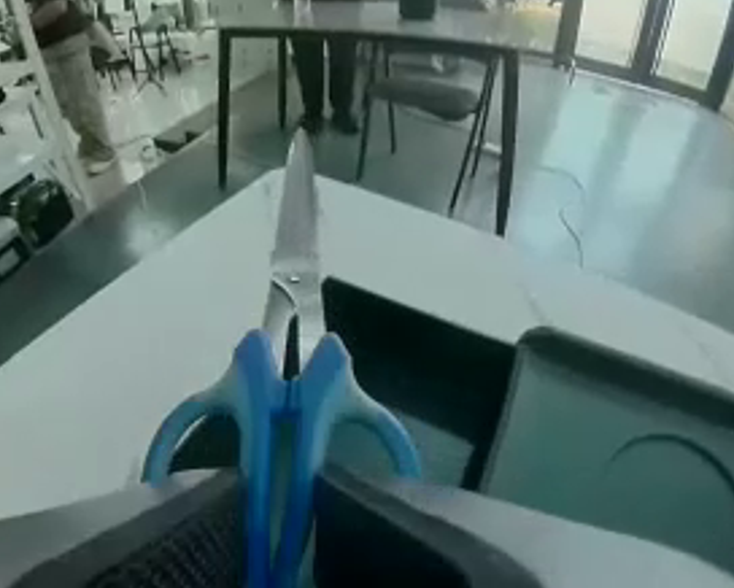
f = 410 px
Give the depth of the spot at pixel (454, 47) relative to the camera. Maybe 1.06m.
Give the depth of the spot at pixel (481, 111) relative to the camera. Maybe 1.46m.
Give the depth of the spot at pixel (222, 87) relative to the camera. Maybe 1.41m.
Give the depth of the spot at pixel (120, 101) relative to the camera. Maybe 3.24m.
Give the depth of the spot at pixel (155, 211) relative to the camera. Maybe 1.63m.
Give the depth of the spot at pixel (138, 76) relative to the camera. Maybe 3.73m.
